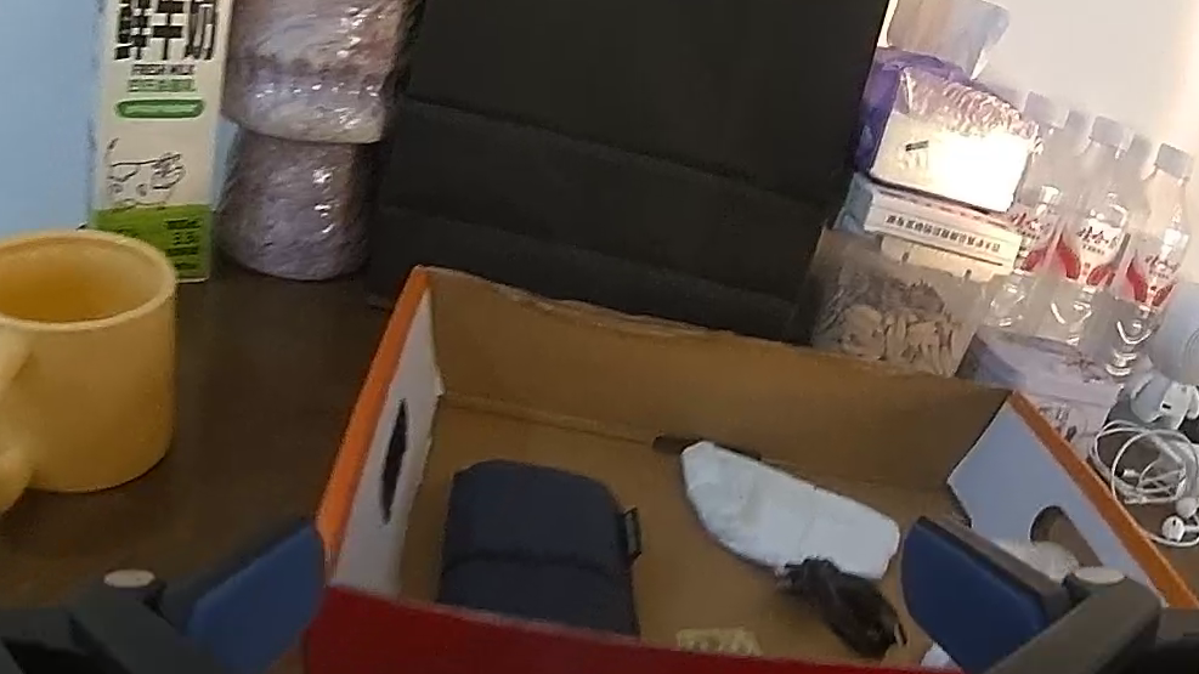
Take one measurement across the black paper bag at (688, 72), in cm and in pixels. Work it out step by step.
Actual size: about 25.1 cm
Endpoints: (426, 7), (855, 114)
Size in the image = sqrt((855 - 426)^2 + (114 - 7)^2) = 442 px
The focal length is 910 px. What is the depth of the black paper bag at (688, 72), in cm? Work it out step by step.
Depth = focal length * actual size / size in the image = 910 * 25.1 / 442 = 51.7 cm
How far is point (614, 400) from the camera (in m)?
0.46
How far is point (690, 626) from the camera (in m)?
0.34
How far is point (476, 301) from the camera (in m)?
0.43
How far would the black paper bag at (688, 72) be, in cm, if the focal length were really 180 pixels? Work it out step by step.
Depth = focal length * actual size / size in the image = 180 * 25.1 / 442 = 10.2 cm
